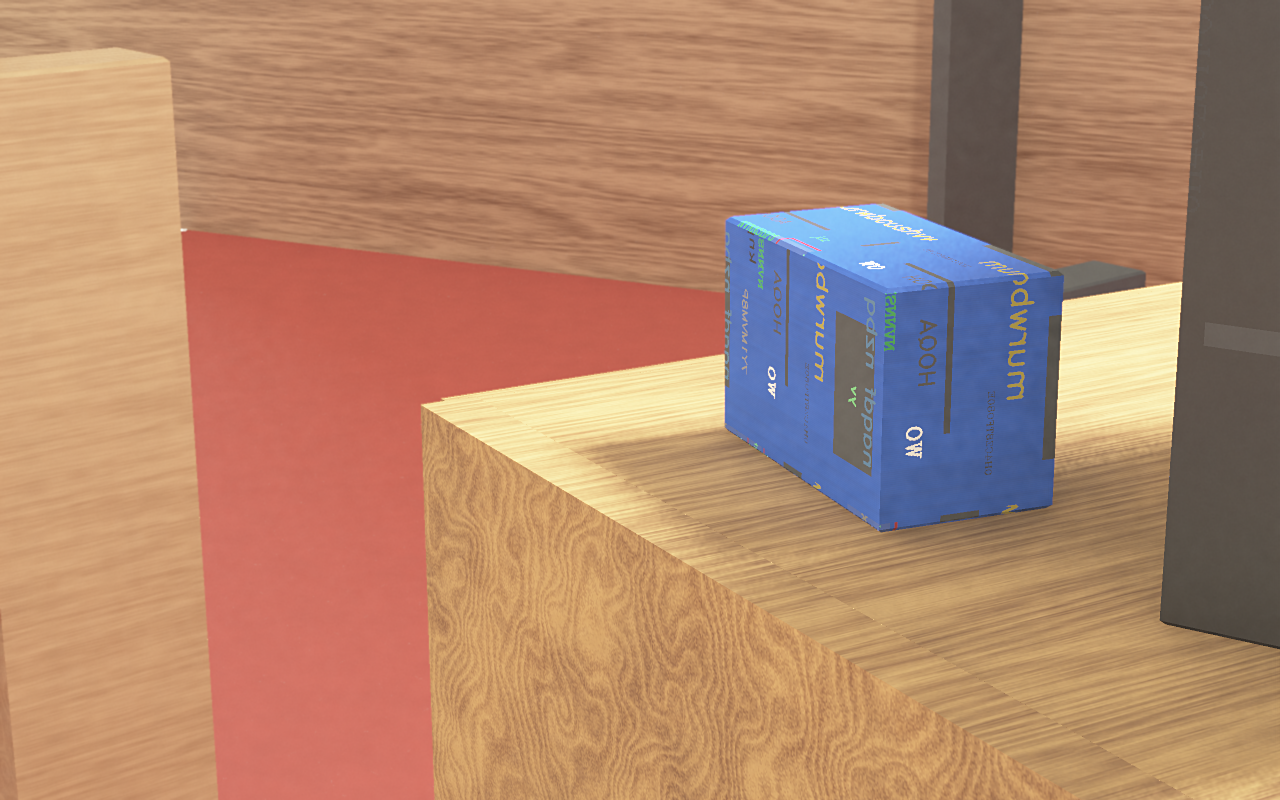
Operator: If you stretched a string from the box at pixel (893, 363) straight to the point at (711, 325), how long would it be?
Robot: 410cm
Operator: If you stretched a string from the point at (1224, 415) straight to the point at (347, 457), how long would it be?
Robot: 337cm
Operator: If you stretched a string from the point at (892, 586) straight to the point at (726, 169), how long would it be?
Robot: 435cm
Operator: If you stretched a string from the point at (679, 235) straight to the point at (1263, 97), how long would it be?
Robot: 446cm
Operator: Can you tell how far the point at (347, 457) is from the camera?
Robot: 366cm
Operator: Tell me the distance from the camera to the box at pixel (893, 363).
Robot: 39cm
